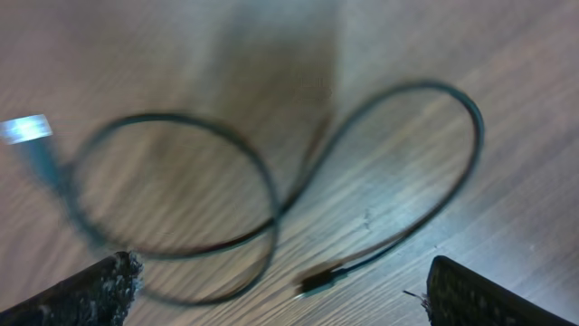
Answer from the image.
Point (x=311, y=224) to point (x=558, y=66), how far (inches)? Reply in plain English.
I get 6.9 in.

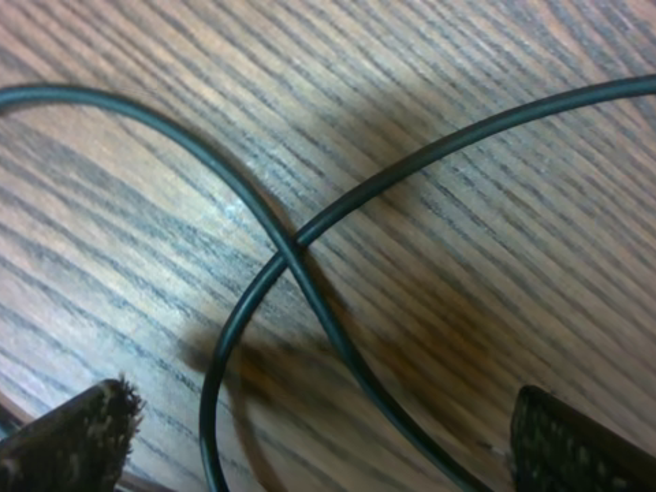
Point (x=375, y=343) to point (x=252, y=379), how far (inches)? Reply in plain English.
I get 1.3 in.

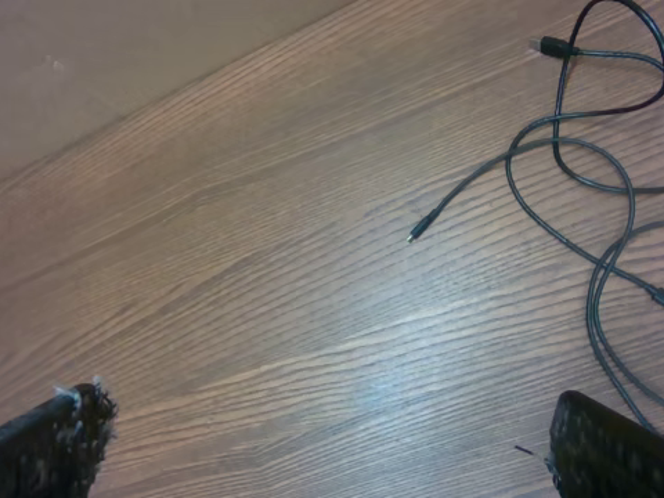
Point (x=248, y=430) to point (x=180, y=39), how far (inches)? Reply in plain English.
I get 17.5 in.

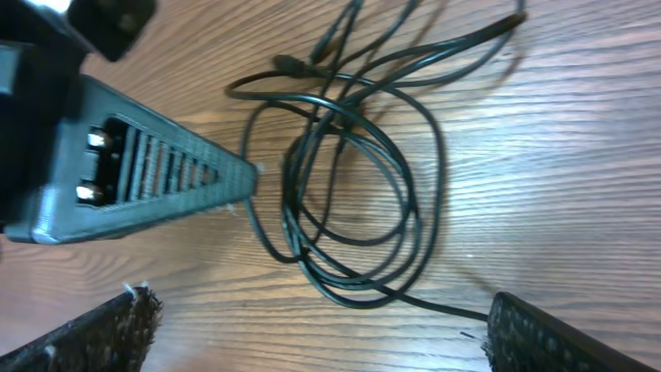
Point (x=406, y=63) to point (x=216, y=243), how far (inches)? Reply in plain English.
I get 9.9 in.

